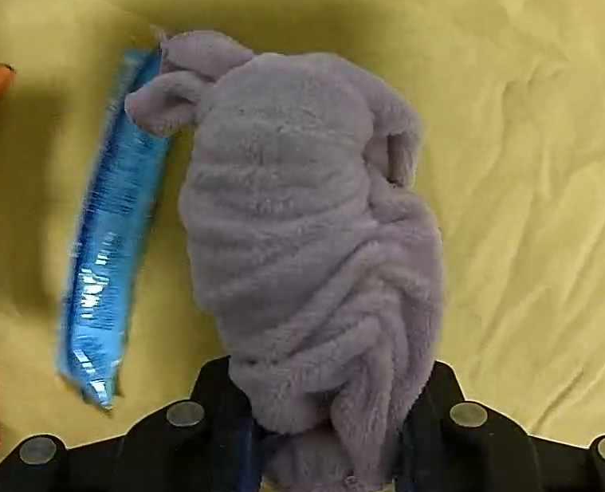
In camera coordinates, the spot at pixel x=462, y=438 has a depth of 7.6 centimetres.
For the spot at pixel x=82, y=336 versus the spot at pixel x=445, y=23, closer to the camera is the spot at pixel x=445, y=23.
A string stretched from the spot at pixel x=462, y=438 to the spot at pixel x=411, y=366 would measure 1.7 centimetres.
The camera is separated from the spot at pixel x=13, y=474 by 6.5 centimetres.
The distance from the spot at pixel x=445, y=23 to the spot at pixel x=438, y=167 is 5.4 centimetres.
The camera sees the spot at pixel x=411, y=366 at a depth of 8.6 centimetres.
